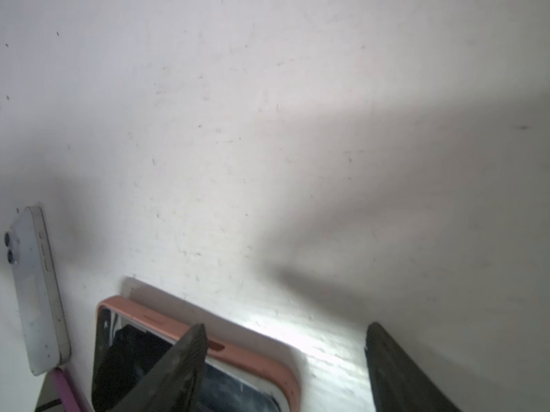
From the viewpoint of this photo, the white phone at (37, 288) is 0.231 metres away.
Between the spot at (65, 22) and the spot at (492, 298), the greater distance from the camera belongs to the spot at (65, 22).
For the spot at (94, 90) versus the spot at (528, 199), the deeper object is the spot at (94, 90).
